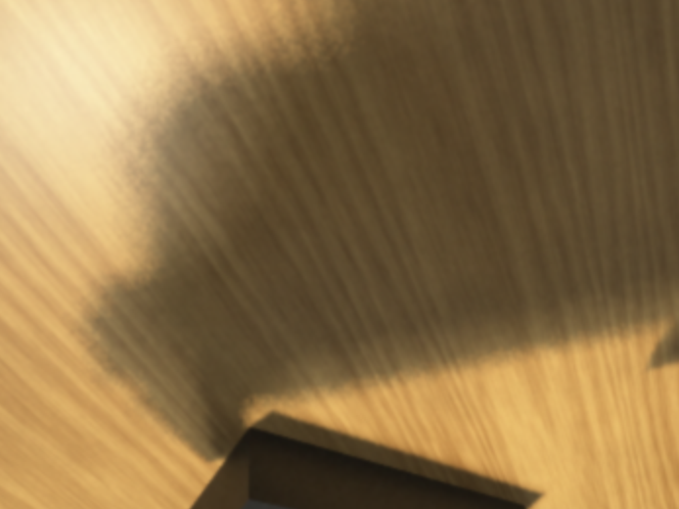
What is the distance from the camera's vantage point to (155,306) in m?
0.103

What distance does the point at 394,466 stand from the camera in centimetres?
13.1

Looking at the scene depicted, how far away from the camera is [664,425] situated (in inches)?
5.37

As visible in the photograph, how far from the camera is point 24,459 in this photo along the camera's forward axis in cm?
11.7

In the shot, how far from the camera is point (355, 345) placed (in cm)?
11.2

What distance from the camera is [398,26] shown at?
8.3cm

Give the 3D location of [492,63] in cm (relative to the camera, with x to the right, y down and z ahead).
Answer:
(2.2, -2.8, 8.7)

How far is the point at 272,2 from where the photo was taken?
3.17 inches

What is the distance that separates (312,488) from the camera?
0.375 feet

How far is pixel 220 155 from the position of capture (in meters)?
0.091

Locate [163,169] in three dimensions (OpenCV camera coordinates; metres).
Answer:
(-0.024, -0.012, 0.091)

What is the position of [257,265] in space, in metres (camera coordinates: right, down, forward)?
(-0.013, 0.002, 0.101)
